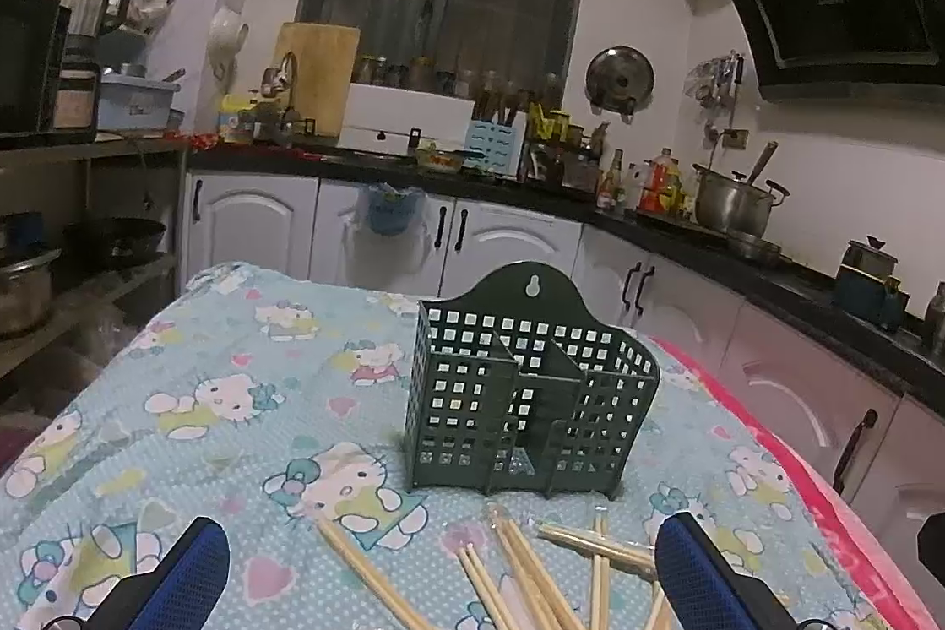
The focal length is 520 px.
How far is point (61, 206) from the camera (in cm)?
119.9
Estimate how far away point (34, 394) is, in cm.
96.9
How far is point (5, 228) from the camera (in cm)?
74.9
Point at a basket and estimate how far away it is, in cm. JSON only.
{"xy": [511, 420], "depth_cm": 36.3}
